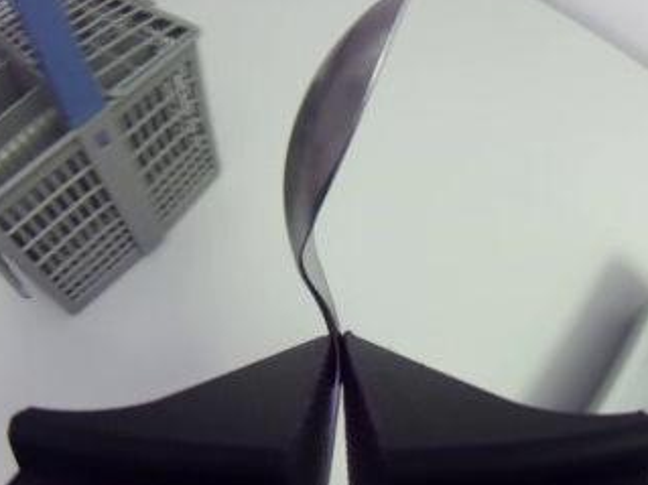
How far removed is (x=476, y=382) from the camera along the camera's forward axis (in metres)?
0.25

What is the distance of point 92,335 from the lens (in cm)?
25.2

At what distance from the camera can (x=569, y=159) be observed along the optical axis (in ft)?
1.10

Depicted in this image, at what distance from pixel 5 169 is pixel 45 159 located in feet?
0.21

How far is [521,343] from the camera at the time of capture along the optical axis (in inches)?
10.14

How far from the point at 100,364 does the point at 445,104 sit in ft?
1.04

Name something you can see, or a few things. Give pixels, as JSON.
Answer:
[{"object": "spoon", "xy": [319, 139]}]

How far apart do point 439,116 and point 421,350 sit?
0.19 metres

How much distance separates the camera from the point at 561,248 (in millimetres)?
292

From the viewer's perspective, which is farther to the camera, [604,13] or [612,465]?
[604,13]

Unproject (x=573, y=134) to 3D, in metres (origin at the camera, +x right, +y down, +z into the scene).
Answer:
(0.215, -0.092, 0.349)

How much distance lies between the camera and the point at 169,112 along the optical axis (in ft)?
0.75

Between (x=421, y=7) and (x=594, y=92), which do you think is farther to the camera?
(x=421, y=7)

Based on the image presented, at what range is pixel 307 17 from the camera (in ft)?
1.36

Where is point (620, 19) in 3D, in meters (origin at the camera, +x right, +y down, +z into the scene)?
(0.353, -0.265, 0.421)

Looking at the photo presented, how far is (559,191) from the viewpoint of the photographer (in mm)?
317

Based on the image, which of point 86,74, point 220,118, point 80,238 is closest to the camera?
point 86,74

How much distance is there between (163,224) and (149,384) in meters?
0.10
